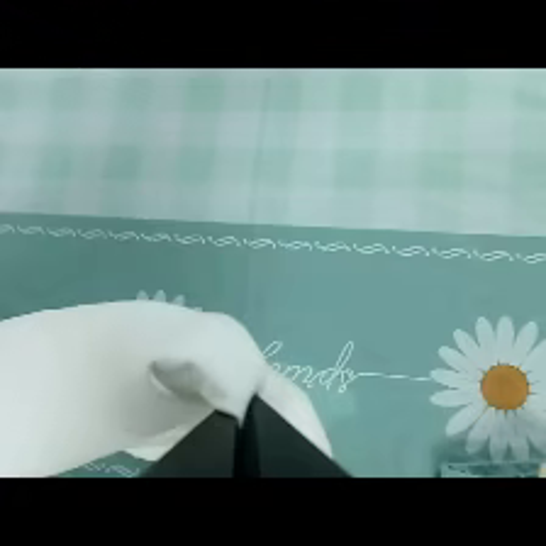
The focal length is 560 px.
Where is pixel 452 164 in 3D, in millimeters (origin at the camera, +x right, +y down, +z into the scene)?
(201, -130, 524)

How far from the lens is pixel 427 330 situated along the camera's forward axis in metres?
0.51

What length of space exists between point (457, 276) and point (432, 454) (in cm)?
16.1

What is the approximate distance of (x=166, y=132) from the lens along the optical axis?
58.6 cm

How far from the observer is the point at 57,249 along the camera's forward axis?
59.5cm

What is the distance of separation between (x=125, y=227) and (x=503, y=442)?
41.0 centimetres

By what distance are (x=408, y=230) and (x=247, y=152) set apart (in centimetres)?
17.7

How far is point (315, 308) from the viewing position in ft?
1.74

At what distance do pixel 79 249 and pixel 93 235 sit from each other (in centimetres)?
2.2

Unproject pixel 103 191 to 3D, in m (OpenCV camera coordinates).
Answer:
(-0.141, -0.119, 0.592)

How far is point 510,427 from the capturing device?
0.48 m

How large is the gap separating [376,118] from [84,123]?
0.31 meters

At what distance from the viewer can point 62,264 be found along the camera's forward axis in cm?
59.1

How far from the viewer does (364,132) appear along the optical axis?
0.55m

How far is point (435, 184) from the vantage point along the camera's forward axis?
1.723 ft

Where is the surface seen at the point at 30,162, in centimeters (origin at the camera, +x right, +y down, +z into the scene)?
(-22.7, -15.5, 61.4)

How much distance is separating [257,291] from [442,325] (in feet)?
0.57

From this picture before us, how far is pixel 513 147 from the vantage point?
20.30 inches
